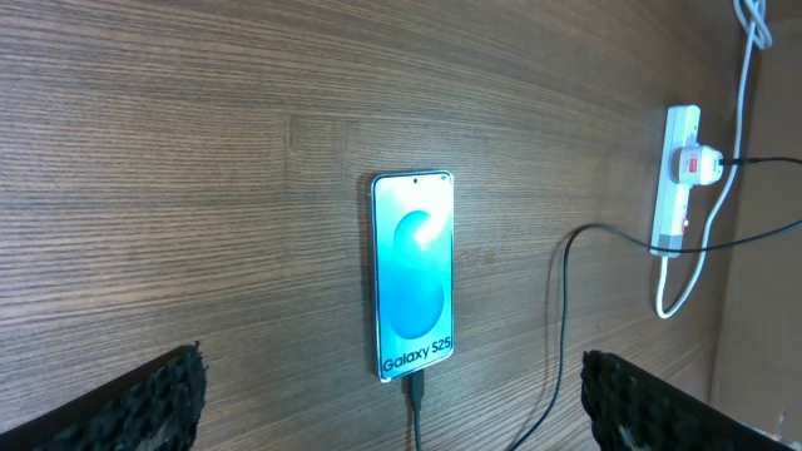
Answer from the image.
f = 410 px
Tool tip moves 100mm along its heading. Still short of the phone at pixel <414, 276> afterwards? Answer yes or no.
Yes.

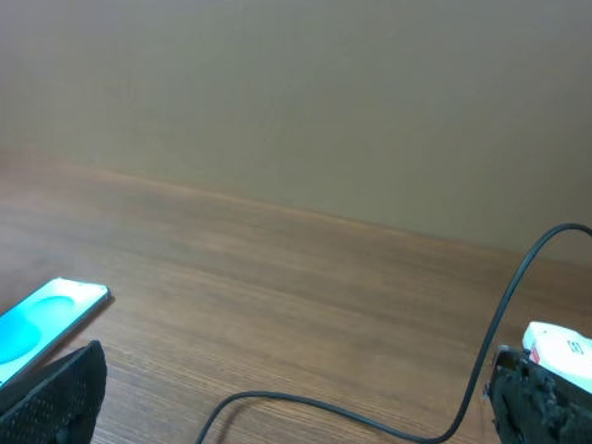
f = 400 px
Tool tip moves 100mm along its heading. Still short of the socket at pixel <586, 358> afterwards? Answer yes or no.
Yes.

